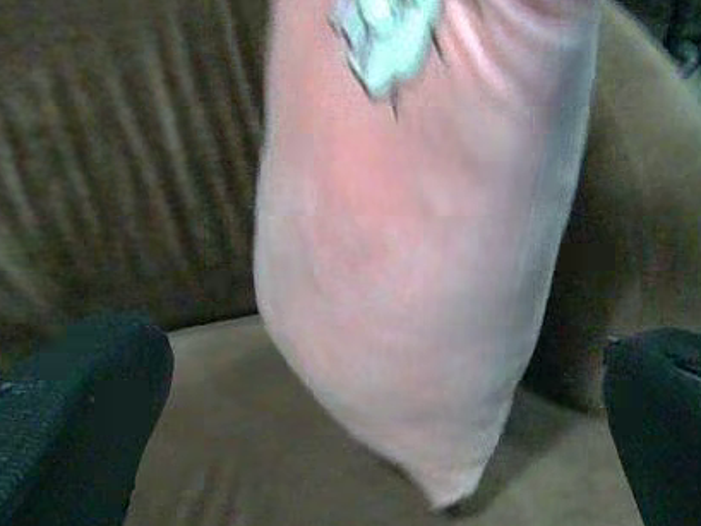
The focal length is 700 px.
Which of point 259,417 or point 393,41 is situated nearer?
point 393,41

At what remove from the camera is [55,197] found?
647 mm

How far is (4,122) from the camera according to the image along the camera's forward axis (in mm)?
623

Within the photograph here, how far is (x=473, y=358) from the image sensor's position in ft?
1.46

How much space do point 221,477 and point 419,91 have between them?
1.202ft

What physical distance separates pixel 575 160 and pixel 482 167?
58 mm

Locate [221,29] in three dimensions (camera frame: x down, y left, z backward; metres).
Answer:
(-0.210, 0.116, -0.635)

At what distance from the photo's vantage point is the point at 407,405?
1.558 ft

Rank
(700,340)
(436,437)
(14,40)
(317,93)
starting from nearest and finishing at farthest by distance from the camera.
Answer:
(700,340) → (317,93) → (436,437) → (14,40)

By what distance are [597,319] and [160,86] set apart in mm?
429

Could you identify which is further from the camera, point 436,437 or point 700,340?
point 436,437

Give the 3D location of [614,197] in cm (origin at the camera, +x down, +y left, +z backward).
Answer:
(-4.7, -19.0, -51.5)

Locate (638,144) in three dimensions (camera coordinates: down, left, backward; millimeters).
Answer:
(-84, -204, -509)

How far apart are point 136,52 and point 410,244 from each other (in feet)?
1.21

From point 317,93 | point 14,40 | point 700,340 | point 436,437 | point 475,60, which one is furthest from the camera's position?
point 14,40

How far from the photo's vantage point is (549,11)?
1.069ft

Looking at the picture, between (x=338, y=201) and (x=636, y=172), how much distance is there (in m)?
0.23

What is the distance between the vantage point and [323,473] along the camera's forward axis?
568mm

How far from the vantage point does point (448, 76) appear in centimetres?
35.2

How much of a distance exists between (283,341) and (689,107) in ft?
1.12

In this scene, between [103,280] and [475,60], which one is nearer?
[475,60]

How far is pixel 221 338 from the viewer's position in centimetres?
72.3

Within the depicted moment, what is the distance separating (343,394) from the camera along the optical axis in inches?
19.49
